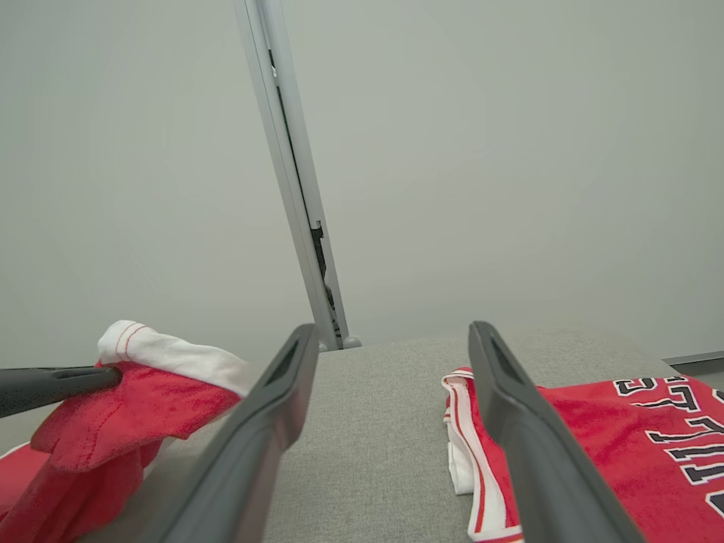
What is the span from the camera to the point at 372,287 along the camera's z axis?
0.783 meters

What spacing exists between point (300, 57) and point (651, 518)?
752mm

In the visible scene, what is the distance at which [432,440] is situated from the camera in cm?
30.4

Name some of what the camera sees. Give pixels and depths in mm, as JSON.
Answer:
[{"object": "garment", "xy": [133, 408], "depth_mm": 203}]

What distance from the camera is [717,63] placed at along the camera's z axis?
616mm

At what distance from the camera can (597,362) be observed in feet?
1.270

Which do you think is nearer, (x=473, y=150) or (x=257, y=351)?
(x=473, y=150)

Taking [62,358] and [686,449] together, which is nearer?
[686,449]

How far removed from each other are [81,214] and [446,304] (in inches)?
29.05

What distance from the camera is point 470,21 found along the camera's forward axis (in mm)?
636

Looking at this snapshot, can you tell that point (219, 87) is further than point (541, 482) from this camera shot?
Yes

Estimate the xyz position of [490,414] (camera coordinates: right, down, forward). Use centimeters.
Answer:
(3.0, 3.4, 8.3)

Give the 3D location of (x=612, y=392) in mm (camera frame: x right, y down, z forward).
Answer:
(213, 102, 291)

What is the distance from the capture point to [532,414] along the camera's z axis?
7.4 cm

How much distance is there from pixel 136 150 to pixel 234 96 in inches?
8.06

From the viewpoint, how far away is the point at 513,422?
0.076 metres

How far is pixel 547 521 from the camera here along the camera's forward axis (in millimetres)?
56

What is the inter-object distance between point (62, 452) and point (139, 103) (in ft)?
2.214
